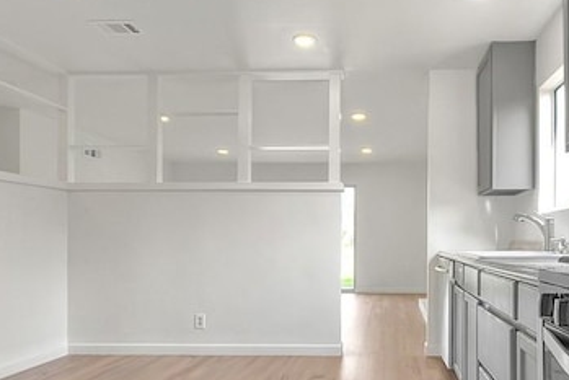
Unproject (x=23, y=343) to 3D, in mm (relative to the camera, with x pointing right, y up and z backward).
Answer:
(-1919, -1153, -4083)

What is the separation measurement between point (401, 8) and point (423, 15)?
0.17m

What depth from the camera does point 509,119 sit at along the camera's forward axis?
140 inches

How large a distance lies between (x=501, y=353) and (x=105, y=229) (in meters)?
3.69

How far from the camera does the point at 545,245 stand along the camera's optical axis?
9.91ft

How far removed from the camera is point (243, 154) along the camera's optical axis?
4535 mm

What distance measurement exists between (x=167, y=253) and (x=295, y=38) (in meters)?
2.10

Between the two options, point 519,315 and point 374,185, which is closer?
point 519,315

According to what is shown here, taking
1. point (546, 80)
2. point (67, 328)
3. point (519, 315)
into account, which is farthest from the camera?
point (67, 328)

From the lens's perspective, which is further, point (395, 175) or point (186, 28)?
point (395, 175)

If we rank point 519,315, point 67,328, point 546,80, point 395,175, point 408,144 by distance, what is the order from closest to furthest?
point 519,315
point 546,80
point 67,328
point 408,144
point 395,175

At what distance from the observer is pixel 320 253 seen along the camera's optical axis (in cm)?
436

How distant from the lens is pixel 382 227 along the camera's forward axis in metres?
9.33

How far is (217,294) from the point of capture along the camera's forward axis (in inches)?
175

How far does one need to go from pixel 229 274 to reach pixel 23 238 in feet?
5.08

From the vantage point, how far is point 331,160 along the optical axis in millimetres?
4383

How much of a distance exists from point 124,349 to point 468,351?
3.03 metres

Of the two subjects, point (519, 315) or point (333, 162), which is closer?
point (519, 315)

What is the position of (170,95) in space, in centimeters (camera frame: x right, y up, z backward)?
(-110, 93, -542)

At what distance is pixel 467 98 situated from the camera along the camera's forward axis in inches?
167

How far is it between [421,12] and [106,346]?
11.8 feet

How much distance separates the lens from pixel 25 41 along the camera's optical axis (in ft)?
13.4

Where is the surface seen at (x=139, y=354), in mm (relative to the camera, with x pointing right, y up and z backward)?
(-1190, -1382, -4449)
